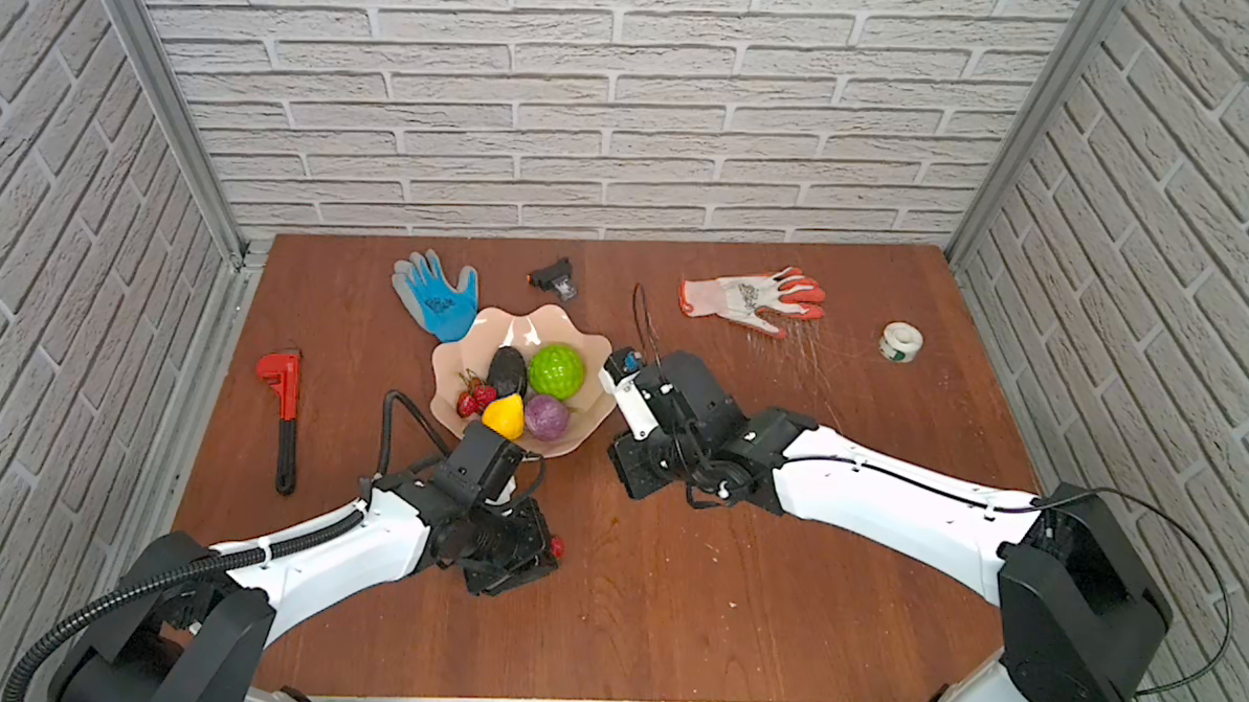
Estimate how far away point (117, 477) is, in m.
0.957
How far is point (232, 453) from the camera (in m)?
0.997
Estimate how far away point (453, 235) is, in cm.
125.8
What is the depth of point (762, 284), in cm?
119.6
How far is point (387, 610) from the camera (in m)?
0.872
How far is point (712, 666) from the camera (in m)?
0.837
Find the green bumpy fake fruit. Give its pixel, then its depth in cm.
(557, 371), 99.4 cm
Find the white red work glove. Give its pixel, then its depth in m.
(755, 300), 1.177 m
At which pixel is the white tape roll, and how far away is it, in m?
(901, 341), 1.105 m
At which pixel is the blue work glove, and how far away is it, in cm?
(445, 312), 114.4 cm
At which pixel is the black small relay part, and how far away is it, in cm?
(558, 277), 118.7 cm
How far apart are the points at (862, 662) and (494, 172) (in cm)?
82.4
